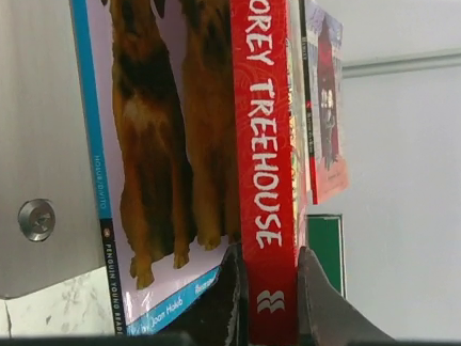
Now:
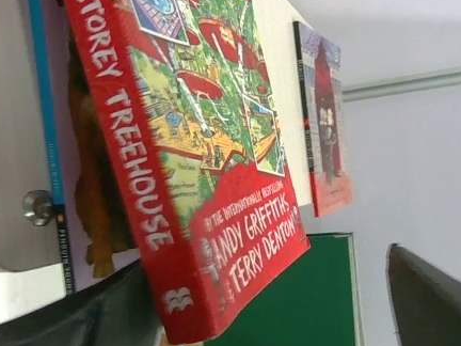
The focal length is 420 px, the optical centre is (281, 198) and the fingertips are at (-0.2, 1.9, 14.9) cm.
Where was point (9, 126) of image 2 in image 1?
[0, 123]
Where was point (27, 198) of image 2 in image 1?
[22, 209]
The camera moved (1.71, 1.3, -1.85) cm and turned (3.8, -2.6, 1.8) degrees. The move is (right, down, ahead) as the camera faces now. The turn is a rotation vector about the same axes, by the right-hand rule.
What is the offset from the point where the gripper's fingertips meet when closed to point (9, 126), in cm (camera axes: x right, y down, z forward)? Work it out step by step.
In image 1: (0, 123)
Lens distortion: small
With the camera's turn undone = (0, 123) rotated by (-3.8, 2.6, -1.8) degrees = (27, 161)
Shift in y = 161 − 126 = 35 px
Pixels from centre = 161 − 198 = -37 px
Depth = (focal length × move down − pixels from centre × move ahead) ÷ shift = (420 × 1.3 − (-37) × (-1.85)) ÷ 35 = (546 − 68.45) ÷ 35 = 477.55 ÷ 35 = 13.6 cm
Right of the camera = (x − centre x) × depth ÷ focal length = (9 − 281) × 13.6 ÷ 420 = -8.8 cm
Down from the camera = (y − centre y) × depth ÷ focal length = (126 − 198) × 13.6 ÷ 420 = -2.3 cm
From the fingertips = (right, down, depth) − fingertips = (-8.8, -2.3, 13.6) − (-0.2, 1.9, 14.9) = (-8.6, -4.2, -1.3) cm
Between the fingers? no
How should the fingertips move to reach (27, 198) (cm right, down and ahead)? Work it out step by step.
In image 1: (22, 209)
Lens distortion: small
With the camera's turn undone = (22, 209) rotated by (-3.8, 2.6, -1.8) degrees = (47, 244)
Shift in y = 244 − 198 = 46 px
Pixels from centre = 244 − 198 = 46 px
Depth = (focal length × move down − pixels from centre × move ahead) ÷ shift = (420 × 1.3 − 46 × (-1.85)) ÷ 46 = (546 − (-85.1)) ÷ 46 = 631.1 ÷ 46 = 13.7 cm
Right of the camera = (x − centre x) × depth ÷ focal length = (27 − 281) × 13.7 ÷ 420 = -8.3 cm
Down from the camera = (y − centre y) × depth ÷ focal length = (198 − 198) × 13.7 ÷ 420 = 0.0 cm
From the fingertips = (right, down, depth) − fingertips = (-8.3, 0.0, 13.7) − (-0.2, 1.9, 14.9) = (-8.1, -1.9, -1.2) cm
Between the fingers? no
